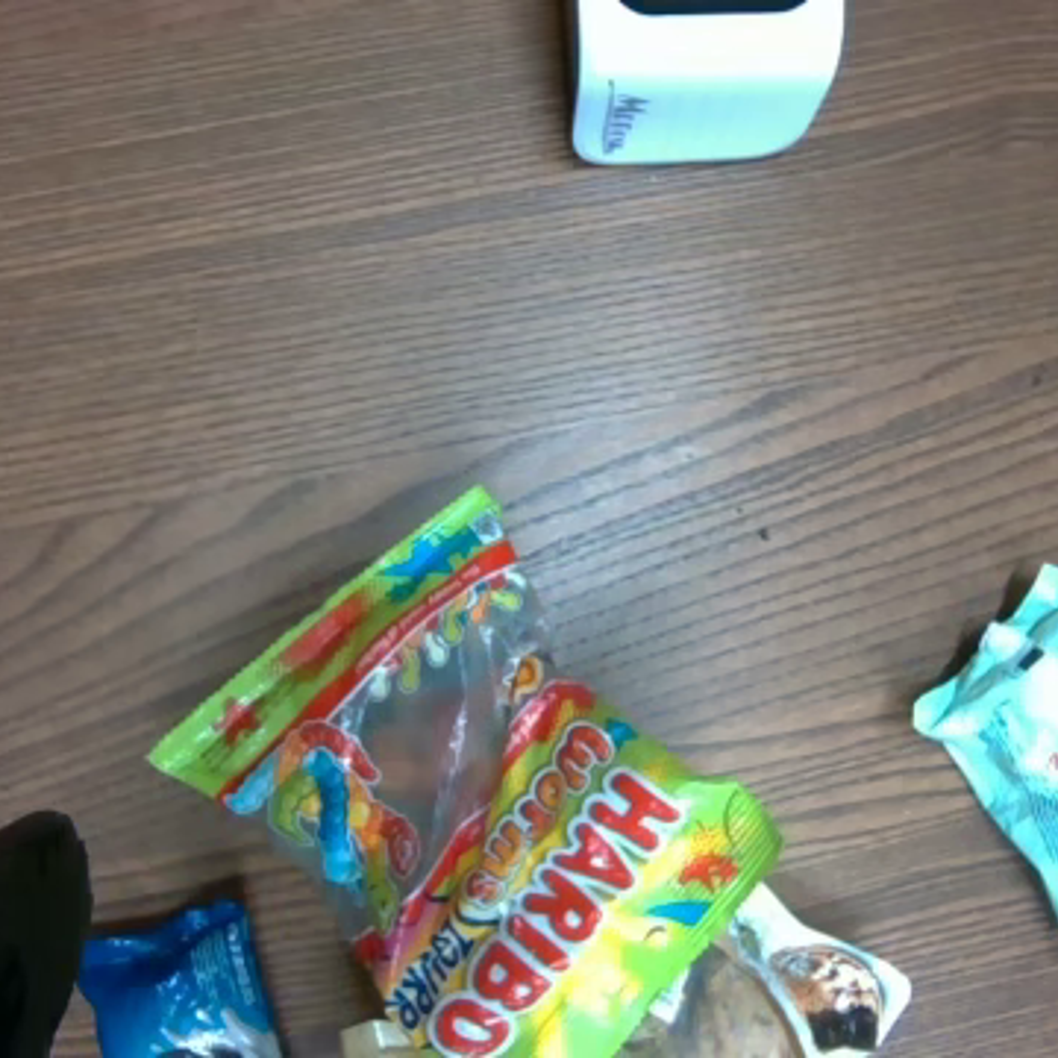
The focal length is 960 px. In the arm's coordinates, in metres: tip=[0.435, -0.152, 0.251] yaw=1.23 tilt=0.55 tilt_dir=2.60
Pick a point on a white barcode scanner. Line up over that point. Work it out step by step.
White barcode scanner: pixel (706, 72)
Going straight down, the gripper lands at: (489, 692)
Error right in the picture ≈ 0.066 m
Error up in the picture ≈ 0.203 m
Picture right, in the arm's axes = (cos(yaw), sin(yaw)) = (cos(1.23), sin(1.23)) = (0.334, 0.942)
Picture up, in the arm's axes = (-sin(yaw), cos(yaw)) = (-0.942, 0.334)
Move = error right * picture right + error up * picture up = 0.066 * (0.334, 0.942) + 0.203 * (-0.942, 0.334) = (-0.169, 0.130) m
New position = tip + move = (0.435, -0.152) + (-0.169, 0.130) = (0.266, -0.022) m
Length of the move = sqrt((-0.169)^2 + 0.130^2) = 0.213 m
Lined up to begin with (within 0.02 m)? 0.213 >= 0.02, so no
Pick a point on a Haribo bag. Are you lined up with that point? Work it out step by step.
Haribo bag: pixel (536, 865)
Going straight down, the gripper lands at: (489, 692)
Error right in the picture ≈ 0.015 m
Error up in the picture ≈ -0.051 m
Picture right, in the arm's axes = (cos(yaw), sin(yaw)) = (cos(1.23), sin(1.23)) = (0.334, 0.942)
Picture up, in the arm's axes = (-sin(yaw), cos(yaw)) = (-0.942, 0.334)
Move = error right * picture right + error up * picture up = 0.015 * (0.334, 0.942) + (-0.051) * (-0.942, 0.334) = (0.053, -0.003) m
New position = tip + move = (0.435, -0.152) + (0.053, -0.003) = (0.488, -0.155) m
Length of the move = sqrt(0.053^2 + (-0.003)^2) = 0.053 m
Lined up (within 0.02 m)? 0.053 >= 0.02, so no
